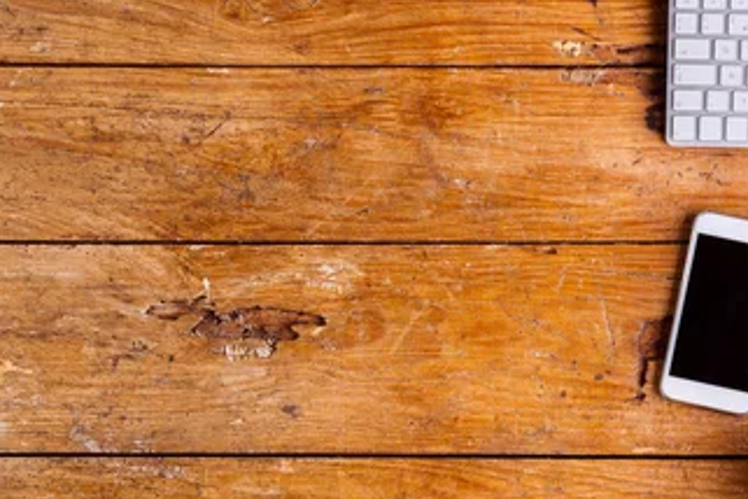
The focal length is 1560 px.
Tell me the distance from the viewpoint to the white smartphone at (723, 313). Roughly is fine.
1.12 metres

